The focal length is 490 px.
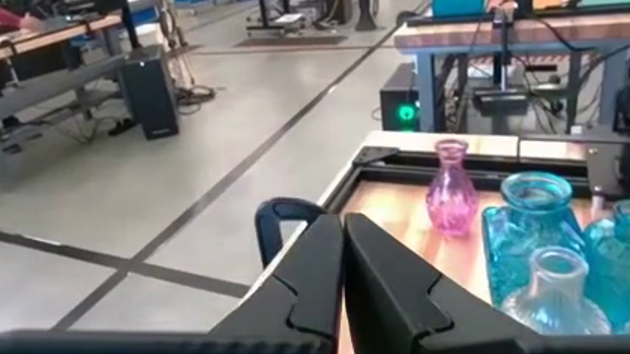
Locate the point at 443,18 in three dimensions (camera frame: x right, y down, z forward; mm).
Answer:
(455, -563, 1710)

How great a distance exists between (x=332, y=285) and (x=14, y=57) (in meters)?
3.790

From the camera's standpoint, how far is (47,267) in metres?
2.195

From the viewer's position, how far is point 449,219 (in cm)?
57.9

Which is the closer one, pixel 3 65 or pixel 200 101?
pixel 3 65

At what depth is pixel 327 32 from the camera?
18.530ft

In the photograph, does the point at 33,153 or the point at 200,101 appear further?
the point at 200,101

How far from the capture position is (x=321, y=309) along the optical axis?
64mm

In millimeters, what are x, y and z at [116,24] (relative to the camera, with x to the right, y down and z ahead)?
(-1517, -1162, 3599)

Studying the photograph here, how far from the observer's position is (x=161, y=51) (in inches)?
136.56

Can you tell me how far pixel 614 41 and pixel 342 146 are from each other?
1.730 m

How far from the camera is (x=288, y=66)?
15.291ft

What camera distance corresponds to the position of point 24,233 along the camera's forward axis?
250.2 cm

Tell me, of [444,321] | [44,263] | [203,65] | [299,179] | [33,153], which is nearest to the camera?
[444,321]

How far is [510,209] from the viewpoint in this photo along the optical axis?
1.133 feet

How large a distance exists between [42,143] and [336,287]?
13.823ft

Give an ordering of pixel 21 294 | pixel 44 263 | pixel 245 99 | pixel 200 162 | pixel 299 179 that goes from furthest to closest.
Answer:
1. pixel 245 99
2. pixel 200 162
3. pixel 299 179
4. pixel 44 263
5. pixel 21 294

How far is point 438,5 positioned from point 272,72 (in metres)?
2.948

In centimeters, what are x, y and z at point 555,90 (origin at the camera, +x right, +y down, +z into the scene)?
(114.0, -41.1, 230.6)

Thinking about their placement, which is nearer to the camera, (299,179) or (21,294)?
(21,294)

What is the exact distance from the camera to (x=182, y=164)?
305.1cm

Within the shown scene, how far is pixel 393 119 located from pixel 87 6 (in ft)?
8.781

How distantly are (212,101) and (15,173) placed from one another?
157.3 centimetres
